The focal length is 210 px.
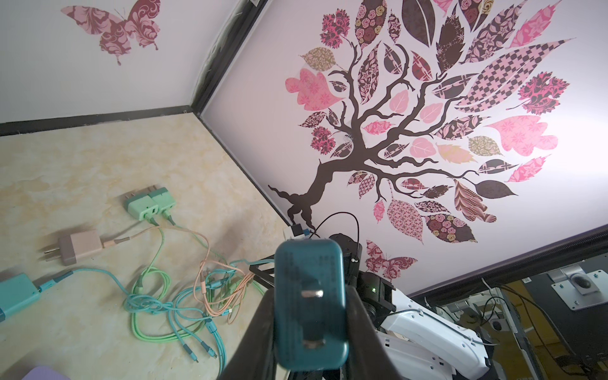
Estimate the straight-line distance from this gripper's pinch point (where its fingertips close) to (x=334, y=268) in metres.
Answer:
0.026

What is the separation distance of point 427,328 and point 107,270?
0.573 metres

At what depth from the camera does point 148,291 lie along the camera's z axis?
1.296ft

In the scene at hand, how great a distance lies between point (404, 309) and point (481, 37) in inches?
22.88

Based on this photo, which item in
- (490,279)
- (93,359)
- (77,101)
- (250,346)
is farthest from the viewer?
(490,279)

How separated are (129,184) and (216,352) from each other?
38.0cm

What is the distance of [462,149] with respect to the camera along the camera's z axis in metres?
0.569

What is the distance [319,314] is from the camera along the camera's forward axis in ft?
0.250

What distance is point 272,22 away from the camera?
62.3cm

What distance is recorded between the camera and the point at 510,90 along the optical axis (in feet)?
1.635

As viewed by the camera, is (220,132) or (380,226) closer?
(380,226)

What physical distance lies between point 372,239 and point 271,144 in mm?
479

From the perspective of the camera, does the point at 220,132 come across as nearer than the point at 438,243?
No

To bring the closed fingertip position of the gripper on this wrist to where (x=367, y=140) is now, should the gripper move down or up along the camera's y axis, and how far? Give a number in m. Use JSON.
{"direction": "up", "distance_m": 0.165}

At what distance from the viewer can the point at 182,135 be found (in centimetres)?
65.0

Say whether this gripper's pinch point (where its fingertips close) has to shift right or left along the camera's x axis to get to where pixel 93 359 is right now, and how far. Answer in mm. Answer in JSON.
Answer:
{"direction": "left", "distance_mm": 312}

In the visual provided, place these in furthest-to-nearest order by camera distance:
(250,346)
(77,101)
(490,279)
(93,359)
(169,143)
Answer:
(490,279) → (169,143) → (77,101) → (93,359) → (250,346)

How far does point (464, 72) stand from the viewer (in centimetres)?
51.6

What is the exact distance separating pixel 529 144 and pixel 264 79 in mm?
739

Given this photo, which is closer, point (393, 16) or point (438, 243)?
point (393, 16)

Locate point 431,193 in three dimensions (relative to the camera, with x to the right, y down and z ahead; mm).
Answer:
(372, 35, 634)

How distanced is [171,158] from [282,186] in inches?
14.33

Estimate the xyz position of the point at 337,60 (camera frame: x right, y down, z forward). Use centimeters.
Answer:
(8.5, -31.6, 60.0)

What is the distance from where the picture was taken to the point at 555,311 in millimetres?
557

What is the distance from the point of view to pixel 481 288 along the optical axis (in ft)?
2.157

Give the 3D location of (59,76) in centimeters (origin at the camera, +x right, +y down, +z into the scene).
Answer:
(-49.2, -19.3, 41.9)

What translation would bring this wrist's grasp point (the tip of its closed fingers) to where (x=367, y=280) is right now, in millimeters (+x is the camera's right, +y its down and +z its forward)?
(123, 138, 338)
